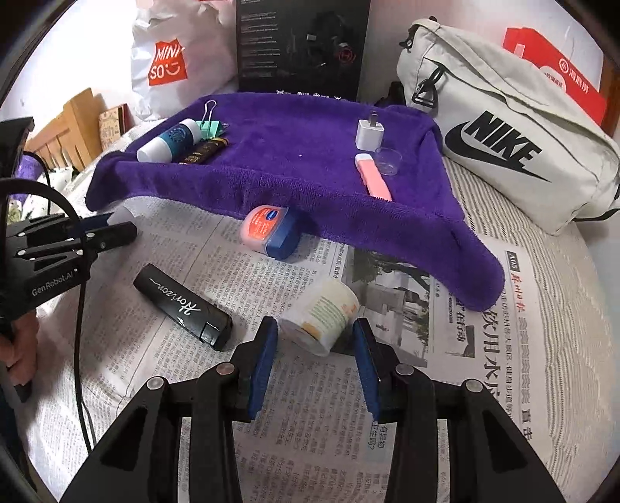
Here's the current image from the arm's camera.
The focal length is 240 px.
**How far into the scene is the blue lid, counting from the camera? Measure in mm.**
142

**Roughly how far is the newspaper seen at (315, 444) from the purple towel-lined tray seen at (291, 151) in the actual scene? Measure in mm.**
247

**Length of the blue lid (longest side)? Measure in mm.**
34

